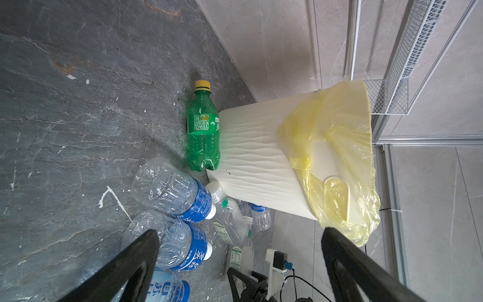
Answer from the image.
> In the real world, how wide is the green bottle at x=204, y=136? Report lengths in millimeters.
57 mm
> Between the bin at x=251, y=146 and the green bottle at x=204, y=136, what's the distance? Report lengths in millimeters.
87 mm
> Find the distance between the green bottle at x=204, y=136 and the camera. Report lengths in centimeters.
30.5 cm
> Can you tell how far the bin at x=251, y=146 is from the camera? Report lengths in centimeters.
31.3 cm
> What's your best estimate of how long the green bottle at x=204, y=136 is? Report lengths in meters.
0.158 m
